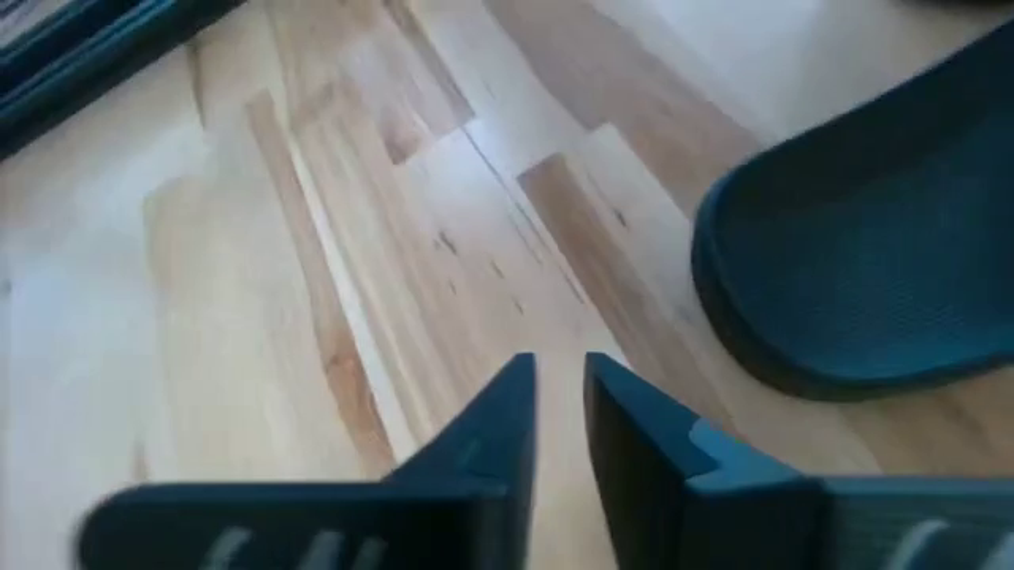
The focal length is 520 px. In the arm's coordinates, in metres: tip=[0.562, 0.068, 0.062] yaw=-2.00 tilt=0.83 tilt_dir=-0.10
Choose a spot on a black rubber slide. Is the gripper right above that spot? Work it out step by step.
Black rubber slide: pixel (853, 239)
Spot straight below the gripper: (611, 417)
Offset right in the picture ≈ 0.074 m
Offset up in the picture ≈ 0.047 m
Picture right, in the arm's axes = (cos(yaw), sin(yaw)) = (cos(-2.00), sin(-2.00)) = (-0.416, -0.909)
Picture up, in the arm's axes = (-sin(yaw), cos(yaw)) = (0.909, -0.416)
Move = offset right × picture right + offset up × picture up = 0.074 × (-0.416, -0.909) + 0.047 × (0.909, -0.416) = (0.012, -0.087) m
Target = tip + move = (0.562, 0.068) + (0.012, -0.087) = (0.574, -0.019) m
Distance to move = √(0.012² + (-0.087)²) = 0.088 m
Lined up (within 0.02 m)? 0.088 ≥ 0.02, so no
